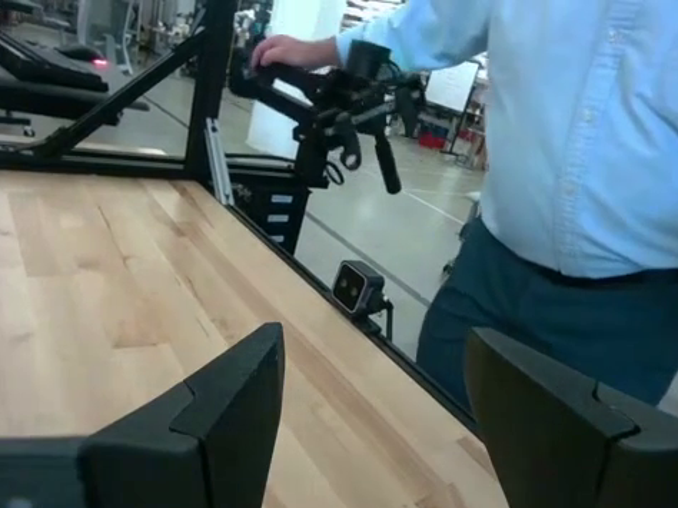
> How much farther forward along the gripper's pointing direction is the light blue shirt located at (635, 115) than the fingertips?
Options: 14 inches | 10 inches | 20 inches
14 inches
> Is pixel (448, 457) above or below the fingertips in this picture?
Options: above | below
below
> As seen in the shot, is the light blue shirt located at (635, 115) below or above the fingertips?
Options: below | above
above
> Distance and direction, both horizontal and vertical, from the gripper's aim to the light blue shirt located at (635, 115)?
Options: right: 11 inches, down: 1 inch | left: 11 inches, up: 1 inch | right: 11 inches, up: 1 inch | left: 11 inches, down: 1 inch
right: 11 inches, up: 1 inch
